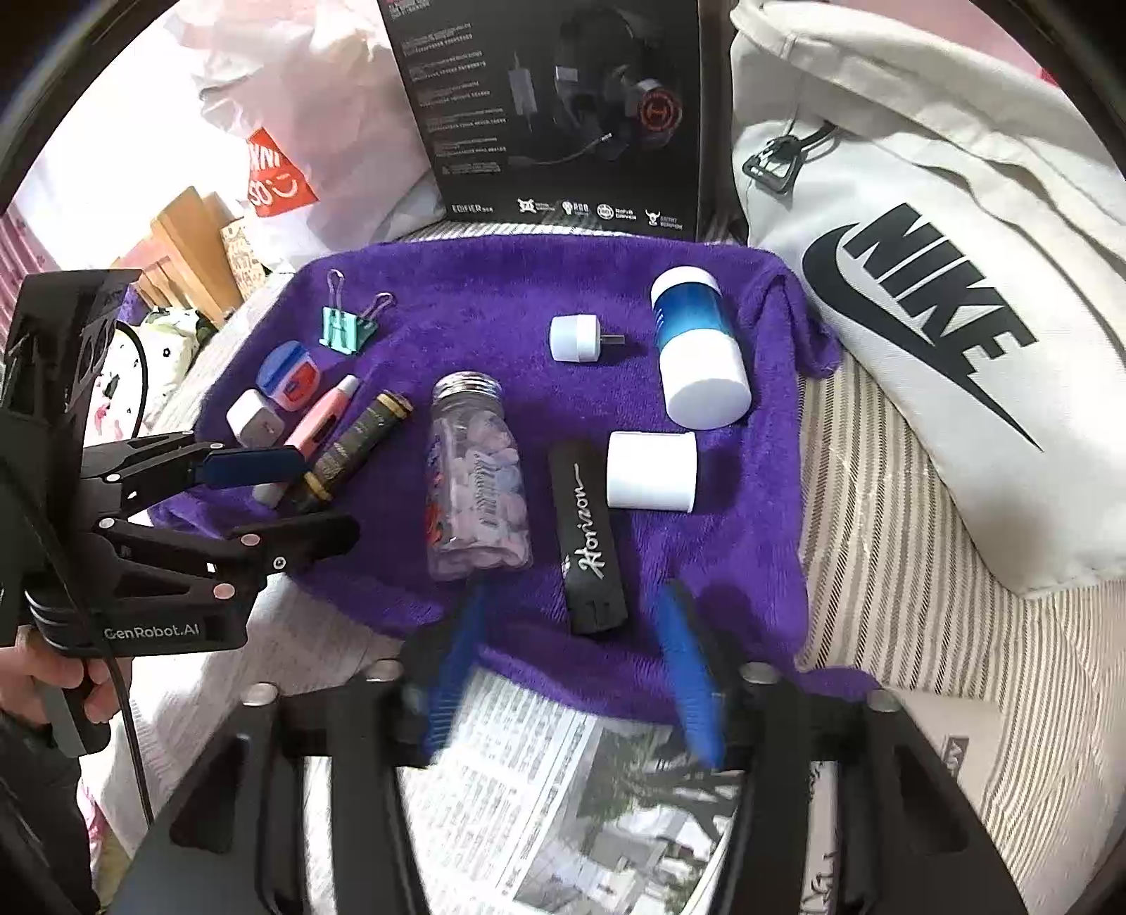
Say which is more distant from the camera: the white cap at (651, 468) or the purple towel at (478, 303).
The purple towel.

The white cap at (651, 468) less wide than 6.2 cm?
Yes.

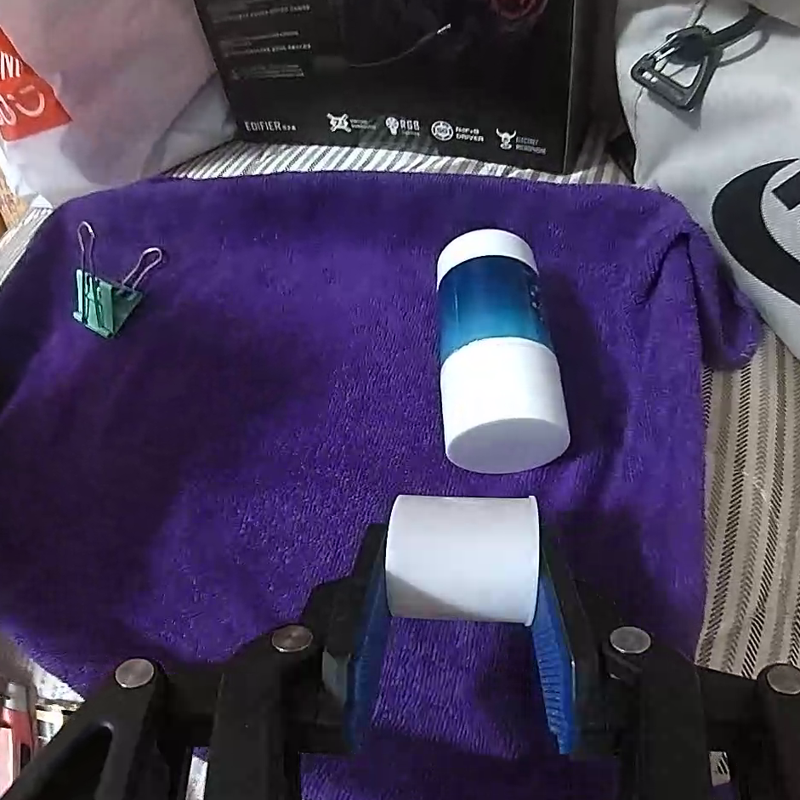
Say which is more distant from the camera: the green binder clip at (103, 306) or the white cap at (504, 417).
The green binder clip.

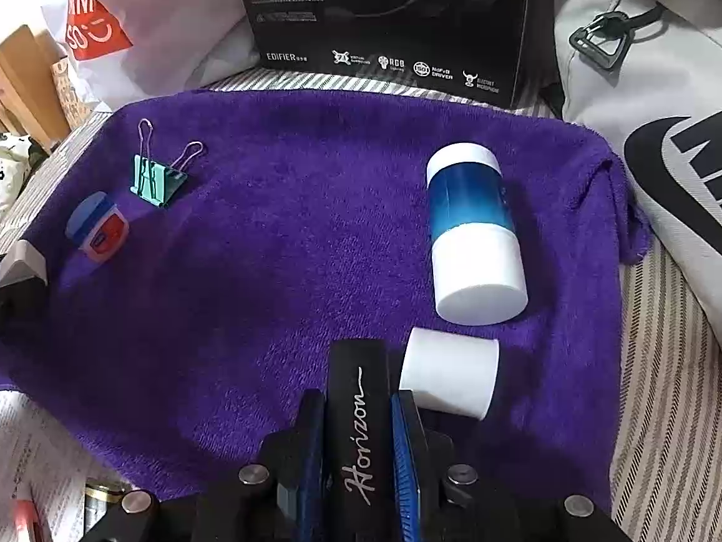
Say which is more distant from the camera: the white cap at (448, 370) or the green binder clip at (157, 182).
The green binder clip.

